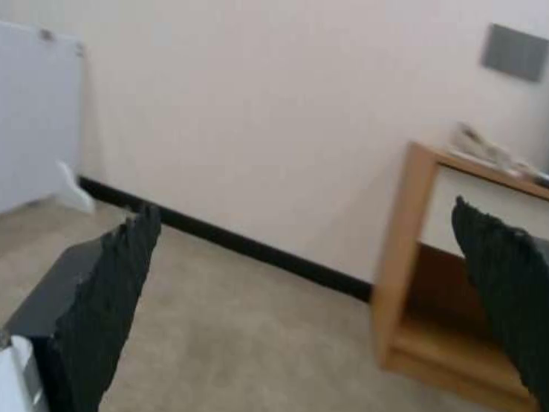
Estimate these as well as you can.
What's the distance to pixel (489,105) from the camera position? Use mm.
Answer: ~1097 mm.
How far apart are pixel (460,329) and pixel (489,105) in real space, point to point? Use mm.
Answer: ~521 mm.
Work out how far pixel (463,343) is from the camera's viewpoint. Use mm.
Answer: ~1027 mm.
Depth estimate for pixel (333,216), please. Use mm.
Answer: ~1222 mm.
Can you tell how far pixel (423,343) is from the camera? Use mm.
Answer: ~960 mm.
Report the depth value at pixel (67,100). Use mm.
Answer: ~1238 mm.
Less than 500 mm between the lens and pixel (170,271)? Answer yes or no.
Answer: No.
